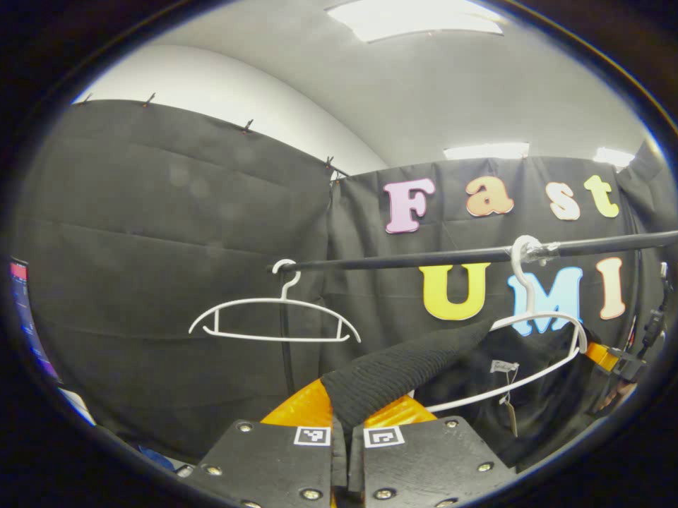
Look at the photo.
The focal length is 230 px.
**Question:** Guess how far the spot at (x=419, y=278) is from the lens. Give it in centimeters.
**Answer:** Roughly 98.8 centimeters from the viewpoint.

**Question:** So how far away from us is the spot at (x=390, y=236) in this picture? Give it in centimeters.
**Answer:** It's roughly 115.2 centimeters from the lens.

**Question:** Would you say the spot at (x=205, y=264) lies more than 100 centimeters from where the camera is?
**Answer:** No.

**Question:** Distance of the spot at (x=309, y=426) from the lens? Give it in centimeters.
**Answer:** Looks like 7.2 centimeters.

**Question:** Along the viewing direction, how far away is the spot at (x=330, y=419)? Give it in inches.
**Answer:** The depth is 3.1 inches.

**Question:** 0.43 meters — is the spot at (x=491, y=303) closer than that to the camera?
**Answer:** No.

